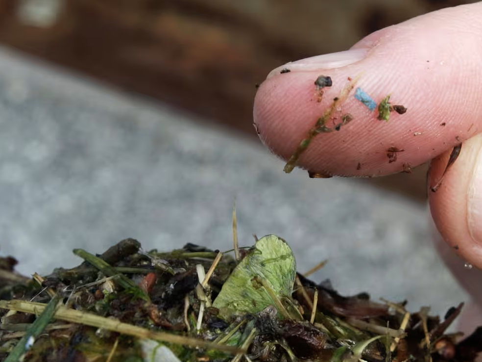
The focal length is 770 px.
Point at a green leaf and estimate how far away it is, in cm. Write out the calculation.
Position in the image: (255, 270)
Edges: (221, 316), (290, 247)
Size in pixels = √((290 − 221)² + (316 − 247)²) = 98 px
Physical size ≈ 1.3 cm
Depth = focal length × physical size ÷ size in pixels = 770 × 1.3 ÷ 98 = 10.2 cm
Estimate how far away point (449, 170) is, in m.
0.132
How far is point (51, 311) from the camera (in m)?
0.097
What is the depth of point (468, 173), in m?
0.131
